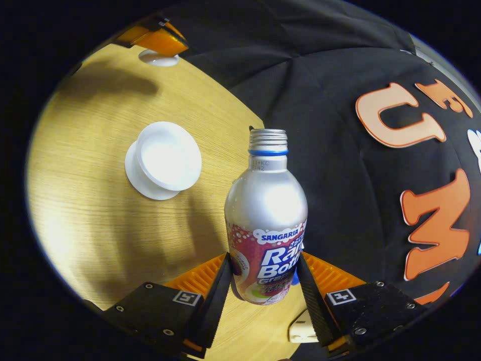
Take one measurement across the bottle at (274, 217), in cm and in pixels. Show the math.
Physical size: about 5.2 cm
Endpoints: (225, 217), (307, 217)
Size in the image = 307 - 225 = 82 px
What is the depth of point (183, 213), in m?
0.202
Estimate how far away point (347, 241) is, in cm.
38.9
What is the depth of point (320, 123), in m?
0.470
